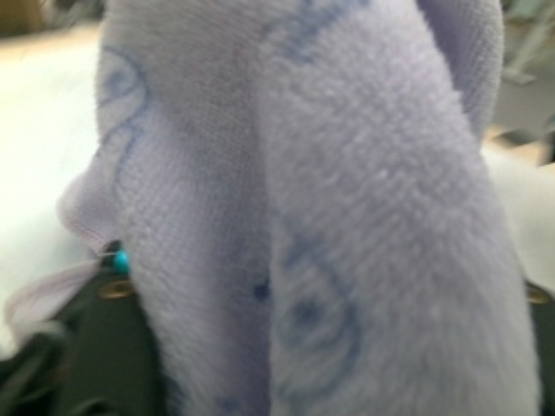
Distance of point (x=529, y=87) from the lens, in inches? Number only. 103.9
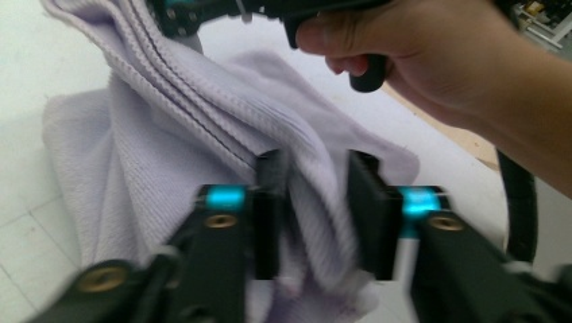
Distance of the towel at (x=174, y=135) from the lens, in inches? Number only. 4.9
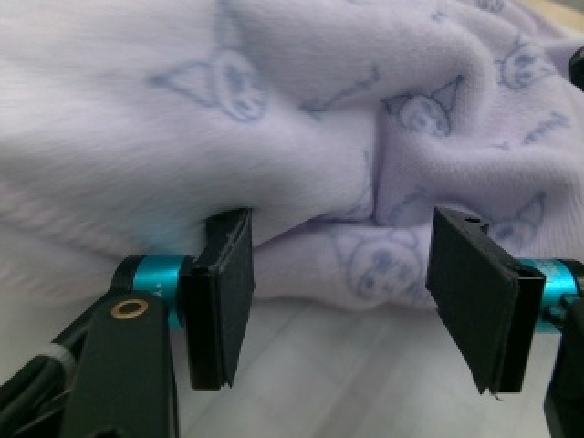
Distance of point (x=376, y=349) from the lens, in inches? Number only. 5.0
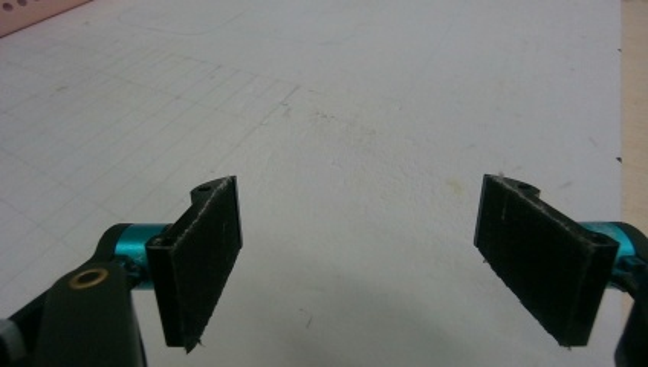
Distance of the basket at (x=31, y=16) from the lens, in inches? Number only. 14.6
